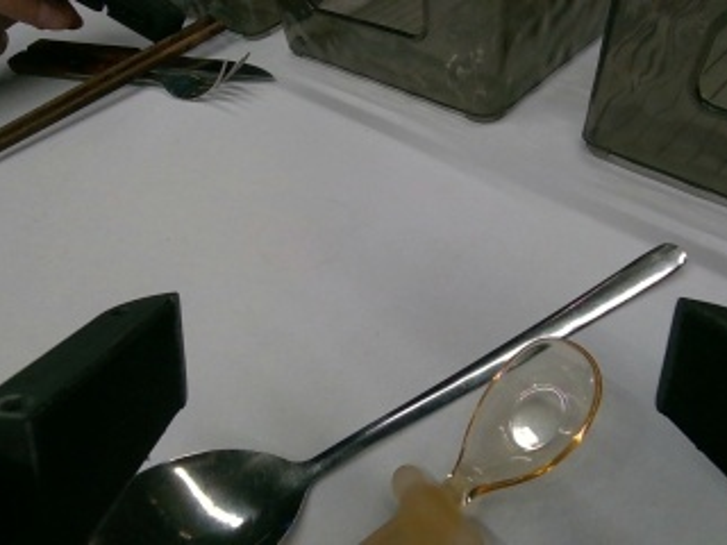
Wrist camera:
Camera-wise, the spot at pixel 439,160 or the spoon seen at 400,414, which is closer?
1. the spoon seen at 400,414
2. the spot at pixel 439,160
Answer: 1.
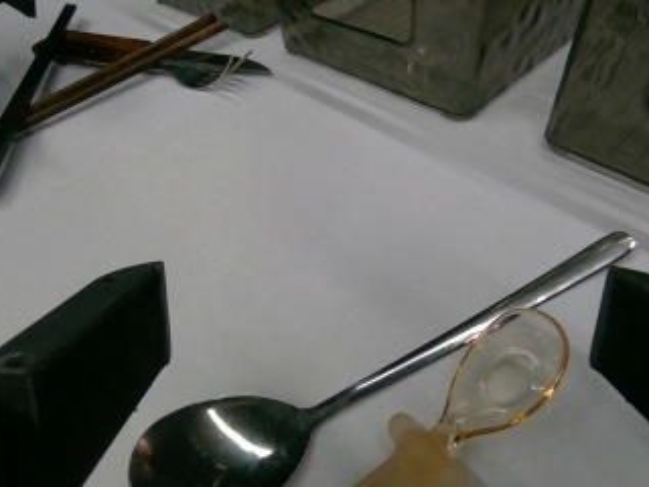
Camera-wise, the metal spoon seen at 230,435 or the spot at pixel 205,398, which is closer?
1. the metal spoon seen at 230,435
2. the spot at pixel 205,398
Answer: 1.
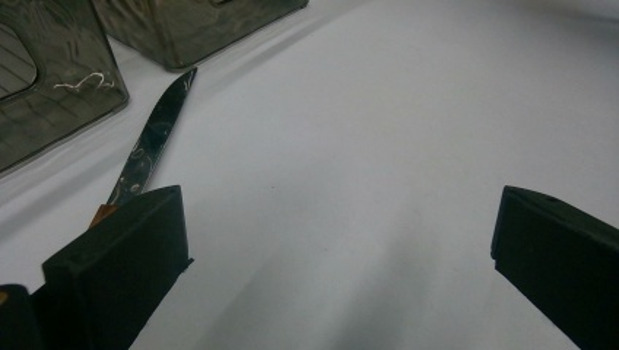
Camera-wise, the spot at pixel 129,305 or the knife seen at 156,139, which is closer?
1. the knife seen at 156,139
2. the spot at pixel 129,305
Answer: 2.
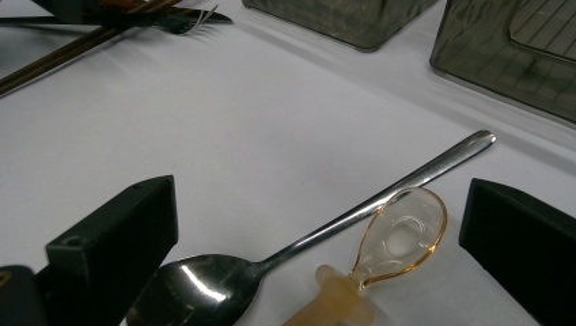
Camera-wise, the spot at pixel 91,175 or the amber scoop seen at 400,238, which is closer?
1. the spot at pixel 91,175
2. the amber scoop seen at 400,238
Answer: 2.
